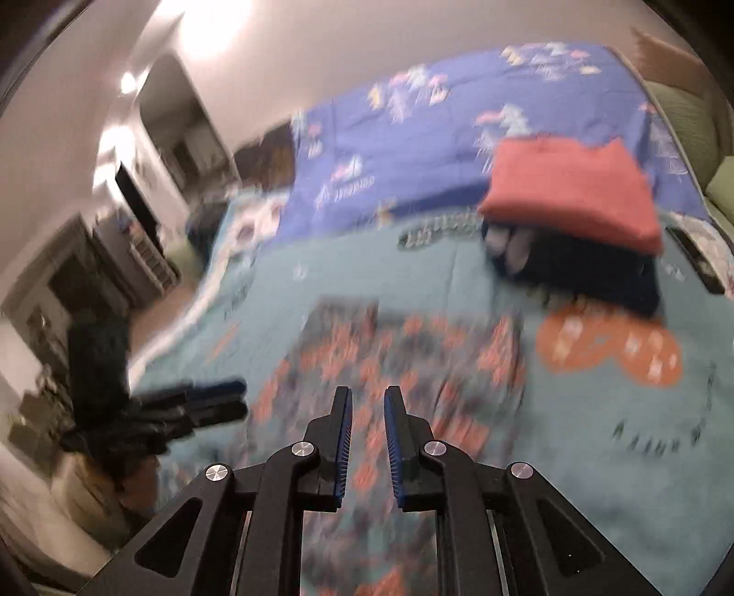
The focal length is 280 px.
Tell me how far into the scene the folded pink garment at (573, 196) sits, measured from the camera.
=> 18.8 cm
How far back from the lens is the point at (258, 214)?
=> 111.4 cm
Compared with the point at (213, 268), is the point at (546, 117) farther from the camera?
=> no
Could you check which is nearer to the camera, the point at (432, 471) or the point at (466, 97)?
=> the point at (432, 471)
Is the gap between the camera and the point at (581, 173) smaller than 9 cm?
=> no
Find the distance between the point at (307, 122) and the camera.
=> 106.7 cm
